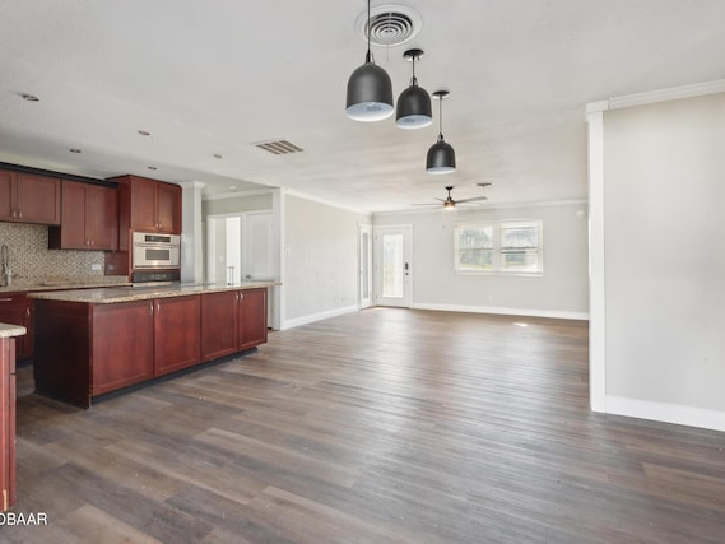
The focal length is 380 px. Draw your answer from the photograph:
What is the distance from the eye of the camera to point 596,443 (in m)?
2.63

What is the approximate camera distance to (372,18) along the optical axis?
202 centimetres

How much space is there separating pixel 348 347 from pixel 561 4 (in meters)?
4.39

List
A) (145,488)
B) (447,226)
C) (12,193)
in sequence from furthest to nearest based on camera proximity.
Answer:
(447,226) → (12,193) → (145,488)

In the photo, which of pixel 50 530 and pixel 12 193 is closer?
pixel 50 530

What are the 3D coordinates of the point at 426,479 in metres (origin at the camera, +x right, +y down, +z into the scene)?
(0.36, 1.18, 2.17)

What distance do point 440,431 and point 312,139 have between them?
3098mm

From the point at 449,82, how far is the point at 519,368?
10.4ft

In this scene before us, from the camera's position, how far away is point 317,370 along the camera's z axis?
169 inches

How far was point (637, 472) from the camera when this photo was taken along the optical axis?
2281 millimetres

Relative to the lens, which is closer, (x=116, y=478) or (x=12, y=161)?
(x=116, y=478)

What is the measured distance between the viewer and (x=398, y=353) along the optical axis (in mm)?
5079

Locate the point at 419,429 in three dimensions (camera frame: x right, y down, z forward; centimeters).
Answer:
(42, 116, 281)

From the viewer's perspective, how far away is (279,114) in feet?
11.1

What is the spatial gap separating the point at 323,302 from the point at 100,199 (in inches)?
169

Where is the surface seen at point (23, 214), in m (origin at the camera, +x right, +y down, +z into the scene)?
(-4.31, -0.73, 4.70)

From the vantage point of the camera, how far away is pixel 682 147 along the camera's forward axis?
9.74ft

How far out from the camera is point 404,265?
9841 mm

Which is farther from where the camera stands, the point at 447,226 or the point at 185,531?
the point at 447,226

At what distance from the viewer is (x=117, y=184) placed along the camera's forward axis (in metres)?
5.80

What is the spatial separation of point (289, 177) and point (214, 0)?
13.2ft

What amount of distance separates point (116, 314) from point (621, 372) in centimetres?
431

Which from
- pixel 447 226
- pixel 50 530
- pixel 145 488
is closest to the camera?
pixel 50 530
